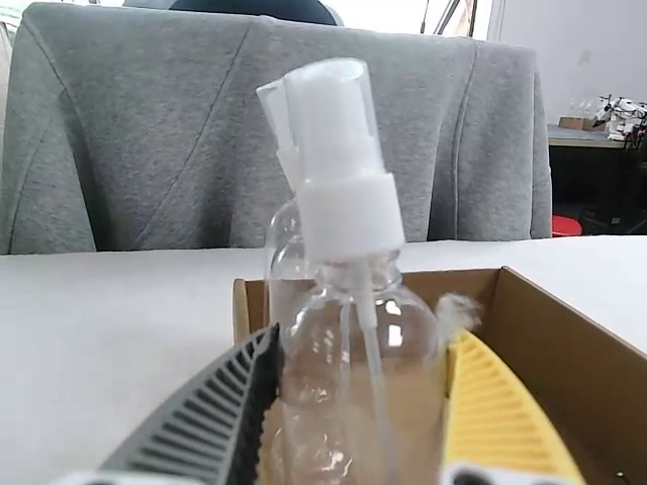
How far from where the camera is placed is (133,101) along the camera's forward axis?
0.389 metres

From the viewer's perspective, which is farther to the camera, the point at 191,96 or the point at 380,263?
the point at 191,96

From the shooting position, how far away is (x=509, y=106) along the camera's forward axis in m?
0.452

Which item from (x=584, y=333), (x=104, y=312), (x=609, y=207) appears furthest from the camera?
(x=609, y=207)

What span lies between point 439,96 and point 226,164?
20.6cm

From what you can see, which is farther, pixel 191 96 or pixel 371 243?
pixel 191 96

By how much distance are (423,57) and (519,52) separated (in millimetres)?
106

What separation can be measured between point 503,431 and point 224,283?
31.5cm

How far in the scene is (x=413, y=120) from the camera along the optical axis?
16.58 inches

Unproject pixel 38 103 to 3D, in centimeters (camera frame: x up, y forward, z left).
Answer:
(11.9, 38.8, 24.2)

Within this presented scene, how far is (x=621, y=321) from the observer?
336 mm

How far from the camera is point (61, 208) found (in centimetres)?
41.9

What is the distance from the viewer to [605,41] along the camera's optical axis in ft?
6.813

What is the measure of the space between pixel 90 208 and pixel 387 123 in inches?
11.61

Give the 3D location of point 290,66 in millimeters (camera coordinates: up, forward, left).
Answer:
(148, 381, 28)

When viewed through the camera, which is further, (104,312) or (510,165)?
(510,165)

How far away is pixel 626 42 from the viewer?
2085 mm

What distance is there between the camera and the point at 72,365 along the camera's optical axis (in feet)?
0.870

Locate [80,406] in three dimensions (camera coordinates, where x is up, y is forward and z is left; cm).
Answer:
(-8.3, 23.2, 12.4)

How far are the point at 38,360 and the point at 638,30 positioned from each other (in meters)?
2.635

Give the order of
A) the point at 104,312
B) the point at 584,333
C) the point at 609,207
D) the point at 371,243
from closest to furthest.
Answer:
the point at 371,243, the point at 584,333, the point at 104,312, the point at 609,207

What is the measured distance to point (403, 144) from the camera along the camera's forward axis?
0.426 metres

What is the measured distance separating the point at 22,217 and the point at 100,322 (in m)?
0.180
